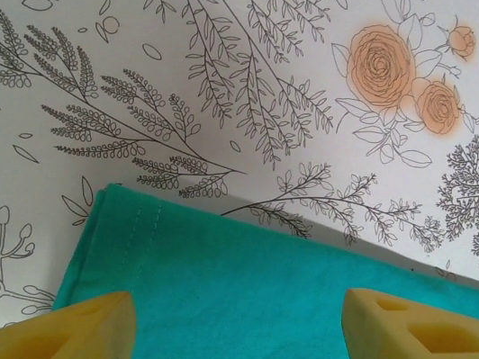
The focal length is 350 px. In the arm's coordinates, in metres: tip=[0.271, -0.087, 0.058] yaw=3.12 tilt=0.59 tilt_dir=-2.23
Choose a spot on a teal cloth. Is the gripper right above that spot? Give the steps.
Teal cloth: at (239, 300)
Going straight down, the gripper lands at: (198, 271)
Gap right in the image ≈ 0.016 m
Gap up in the image ≈ -0.013 m
Image right, in the arm's axes = (cos(yaw), sin(yaw)) = (cos(3.12), sin(3.12)) = (-1.000, 0.022)
Image up, in the arm's axes = (-sin(yaw), cos(yaw)) = (-0.022, -1.000)
Move = gap right × image right + gap up × image up = 0.016 × (-1.000, 0.022) + (-0.013) × (-0.022, -1.000) = (-0.016, 0.013) m
Goal = tip + move = (0.271, -0.087) + (-0.016, 0.013) = (0.255, -0.074) m
Distance to move = √((-0.016)² + 0.013²) = 0.021 m
Lined up (within 0.02 m)? 0.021 ≥ 0.02, so no
